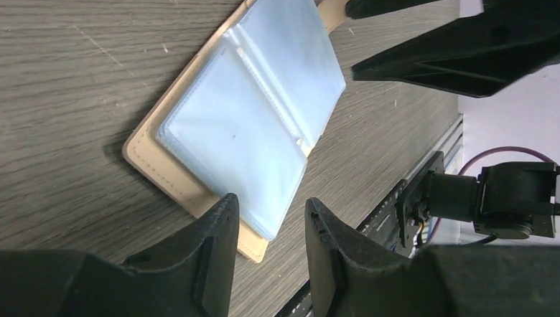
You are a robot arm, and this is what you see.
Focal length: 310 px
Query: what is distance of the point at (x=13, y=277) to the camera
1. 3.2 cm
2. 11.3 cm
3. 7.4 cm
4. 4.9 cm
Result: 1. 3.2 cm
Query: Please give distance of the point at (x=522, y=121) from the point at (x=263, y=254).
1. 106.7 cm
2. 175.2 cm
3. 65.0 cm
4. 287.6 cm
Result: 3. 65.0 cm
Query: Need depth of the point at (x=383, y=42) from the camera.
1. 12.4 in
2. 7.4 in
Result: 1. 12.4 in
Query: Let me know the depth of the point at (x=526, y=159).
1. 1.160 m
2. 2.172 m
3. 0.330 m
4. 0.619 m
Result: 4. 0.619 m
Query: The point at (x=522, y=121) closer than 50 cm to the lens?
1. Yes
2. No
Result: 2. No
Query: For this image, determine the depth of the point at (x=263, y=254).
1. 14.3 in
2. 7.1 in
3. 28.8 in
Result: 2. 7.1 in
